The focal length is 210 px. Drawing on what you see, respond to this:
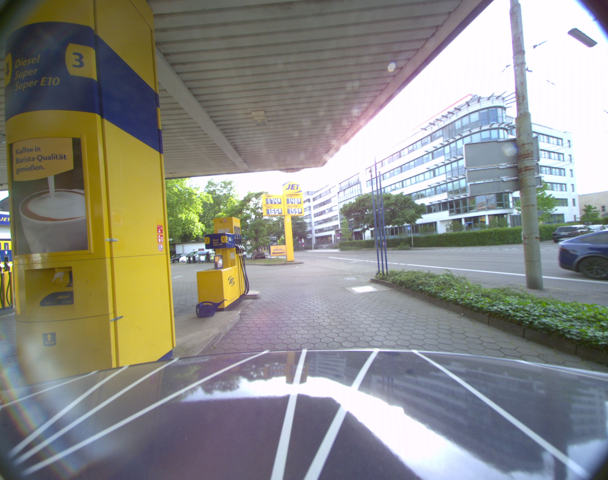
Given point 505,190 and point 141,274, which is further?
point 505,190

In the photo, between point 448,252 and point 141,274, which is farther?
point 448,252

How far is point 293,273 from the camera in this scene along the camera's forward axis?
1360 centimetres

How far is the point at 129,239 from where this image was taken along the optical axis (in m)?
2.24

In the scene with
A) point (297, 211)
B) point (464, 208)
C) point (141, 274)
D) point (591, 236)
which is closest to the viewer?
point (141, 274)

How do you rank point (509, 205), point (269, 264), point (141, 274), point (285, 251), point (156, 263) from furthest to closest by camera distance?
point (509, 205), point (285, 251), point (269, 264), point (156, 263), point (141, 274)

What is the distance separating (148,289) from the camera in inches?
96.3

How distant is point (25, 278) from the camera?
1726mm

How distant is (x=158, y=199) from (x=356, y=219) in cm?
3555

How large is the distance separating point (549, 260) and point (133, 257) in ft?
40.2

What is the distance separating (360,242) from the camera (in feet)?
147

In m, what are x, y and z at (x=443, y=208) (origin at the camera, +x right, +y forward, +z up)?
(23.66, 36.52, 5.86)

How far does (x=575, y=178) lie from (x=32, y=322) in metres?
76.1

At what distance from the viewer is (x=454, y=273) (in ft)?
34.5

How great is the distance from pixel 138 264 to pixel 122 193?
0.76 m

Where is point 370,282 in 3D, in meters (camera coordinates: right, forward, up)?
(2.81, 9.26, -1.72)

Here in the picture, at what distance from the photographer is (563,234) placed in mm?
20955

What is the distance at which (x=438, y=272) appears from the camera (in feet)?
36.7

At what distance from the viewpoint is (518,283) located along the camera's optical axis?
7.78 metres

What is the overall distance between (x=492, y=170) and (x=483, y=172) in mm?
251

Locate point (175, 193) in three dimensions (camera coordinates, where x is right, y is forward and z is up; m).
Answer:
(-21.82, 35.88, 8.26)

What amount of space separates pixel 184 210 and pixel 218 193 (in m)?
25.8
